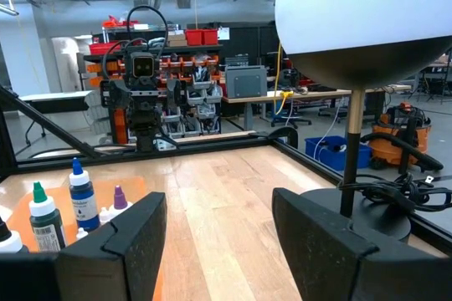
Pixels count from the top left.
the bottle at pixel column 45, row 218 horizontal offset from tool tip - Left: 0.183 m
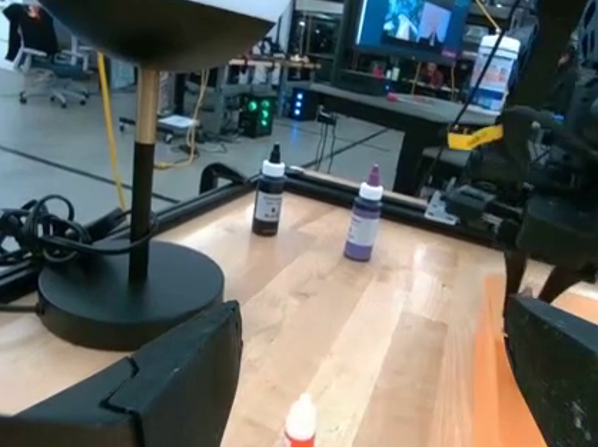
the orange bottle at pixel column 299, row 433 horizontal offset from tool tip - Left: 0.027 m
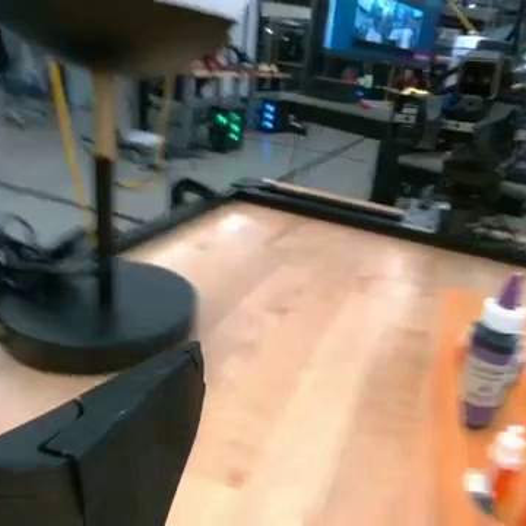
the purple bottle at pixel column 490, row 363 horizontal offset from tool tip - Right: 0.109 m
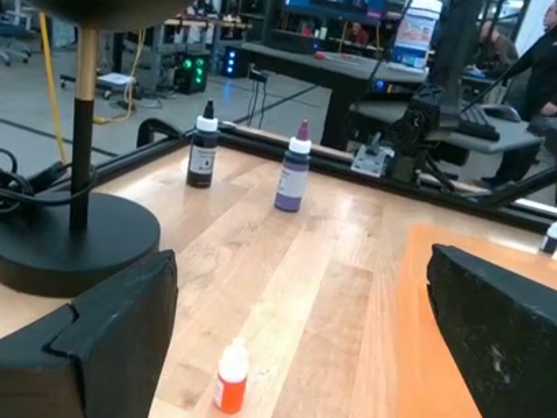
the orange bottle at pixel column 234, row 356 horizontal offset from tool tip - Left: 0.026 m
